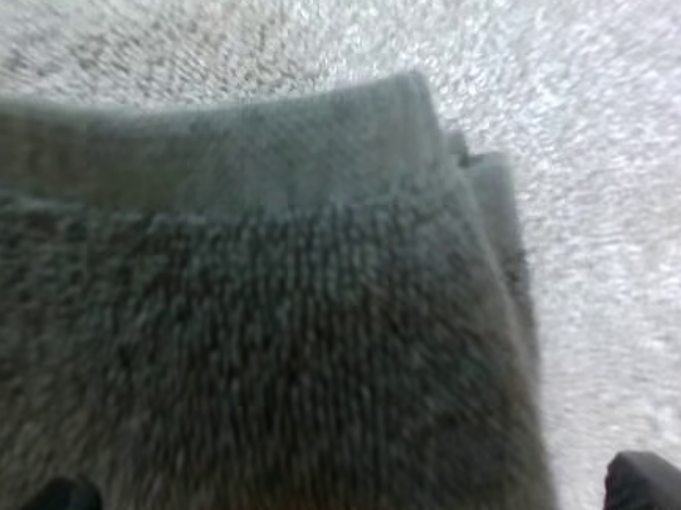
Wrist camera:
The towel at (x=211, y=376) sits 12.0 centimeters from the camera.
Straight-line distance, the towel at (x=211, y=376) to the point at (x=291, y=49): 9.0 centimeters.
The camera is separated from the point at (x=464, y=450) by 12.2 centimeters.
Between the point at (x=205, y=260) and the point at (x=464, y=450), the distance is 4.1 centimeters.
Of the pair the point at (x=162, y=38) and the point at (x=205, y=260), the one farther out is the point at (x=162, y=38).
